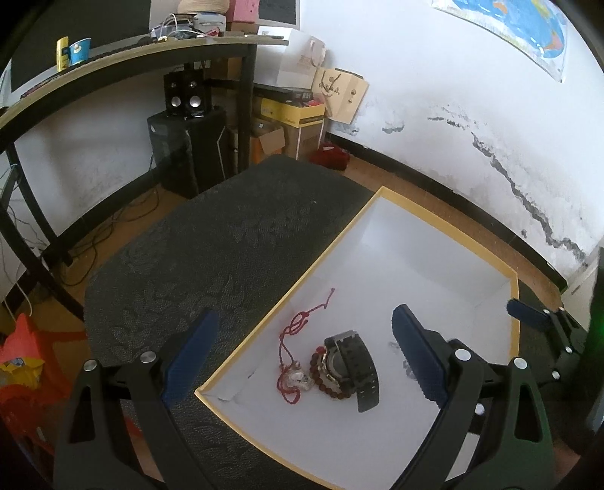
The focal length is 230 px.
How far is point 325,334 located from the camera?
25.5cm

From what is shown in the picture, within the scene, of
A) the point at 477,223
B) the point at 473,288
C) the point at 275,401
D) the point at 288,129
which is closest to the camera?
the point at 275,401

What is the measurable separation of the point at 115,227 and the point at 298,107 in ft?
3.60

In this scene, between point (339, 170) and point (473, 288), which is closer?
point (473, 288)

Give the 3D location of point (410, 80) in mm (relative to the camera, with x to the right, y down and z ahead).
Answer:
(663, -1003, 1040)

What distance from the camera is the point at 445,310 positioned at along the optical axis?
0.29m

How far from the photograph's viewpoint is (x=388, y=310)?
0.29 meters

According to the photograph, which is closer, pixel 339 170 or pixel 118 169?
pixel 118 169

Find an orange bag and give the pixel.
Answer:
(19, 362)

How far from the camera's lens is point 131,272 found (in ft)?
0.87

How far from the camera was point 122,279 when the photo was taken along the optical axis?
0.829 feet

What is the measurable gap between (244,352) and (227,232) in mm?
226

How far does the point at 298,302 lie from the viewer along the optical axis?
215 millimetres

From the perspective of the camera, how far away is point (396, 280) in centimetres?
32.1

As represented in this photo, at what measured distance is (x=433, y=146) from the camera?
4.018 ft

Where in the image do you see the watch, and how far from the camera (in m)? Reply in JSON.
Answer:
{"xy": [351, 362], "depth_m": 0.177}

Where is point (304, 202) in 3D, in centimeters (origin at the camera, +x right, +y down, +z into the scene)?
(0.3, -7.4, 41.3)

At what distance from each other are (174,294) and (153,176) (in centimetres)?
110.1

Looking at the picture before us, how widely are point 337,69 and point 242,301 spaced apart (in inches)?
59.23
